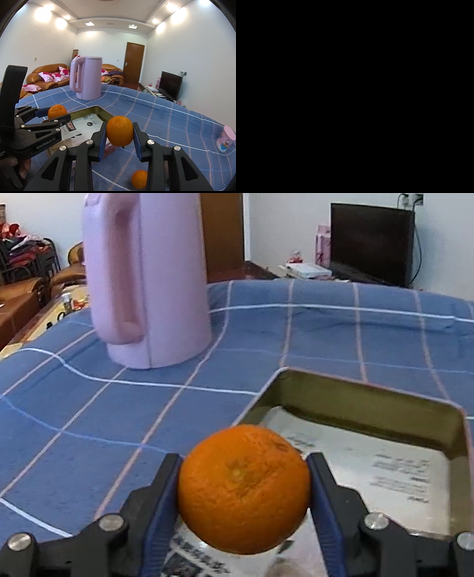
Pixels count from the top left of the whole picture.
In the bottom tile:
[request] Give the depth of the spot at (445, 490) relative to the camera. Measure in cm. Roughly is fine. Tell me briefly.
[reply] 18 cm, roughly.
[request] How much larger is the depth of the spot at (163, 209) than that of the spot at (363, 571) (cm)? Roughly is fine. Tell me briefly.
[reply] 22 cm more distance.
[request] How far off is the open tin at (460, 441) from whoever took this picture (cm)? Roughly is fine. Answer in a sentence.
[reply] That's 18 cm.
[request] Determine whether the spot at (426, 330) is positioned at a distance of less than 49 cm from the camera. (yes/no)
[reply] yes
[request] Which is farther away in this picture, the spot at (105, 309) or the spot at (412, 432)? Tell me briefly.
[reply] The spot at (105, 309), by depth.
[request] the depth at the spot at (149, 447) (cm)? Roughly is fine. Tell me briefly.
[reply] Estimated at 24 cm.
